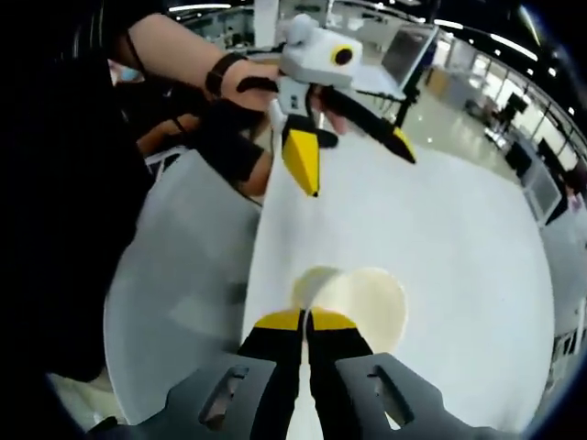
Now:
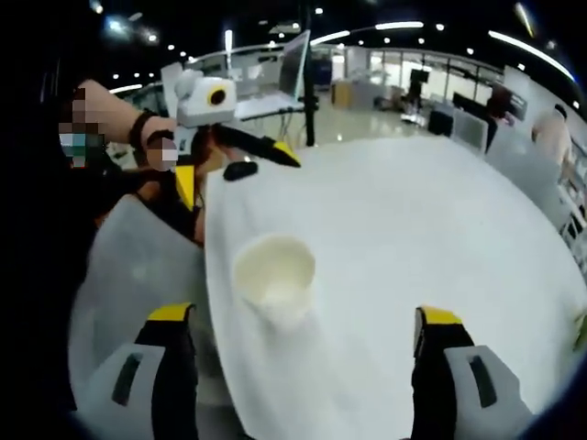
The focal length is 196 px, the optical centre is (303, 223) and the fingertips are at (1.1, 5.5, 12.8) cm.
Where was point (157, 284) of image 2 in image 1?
[205, 246]
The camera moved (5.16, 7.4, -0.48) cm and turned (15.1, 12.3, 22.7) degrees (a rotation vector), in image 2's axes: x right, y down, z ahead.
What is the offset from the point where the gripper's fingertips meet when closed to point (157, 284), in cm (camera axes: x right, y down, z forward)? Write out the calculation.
In image 1: (205, 246)
Lens distortion: too large to triangulate
Depth by eye ≈ 20.8 cm
Right of the camera ≈ -20.7 cm
Down from the camera ≈ 8.6 cm
Offset = (right, down, depth) - fingertips = (-20.7, 8.6, 20.8) - (1.1, 5.5, 12.8) = (-21.8, 3.1, 8.0) cm
Would closing now pinch that exact spot? no
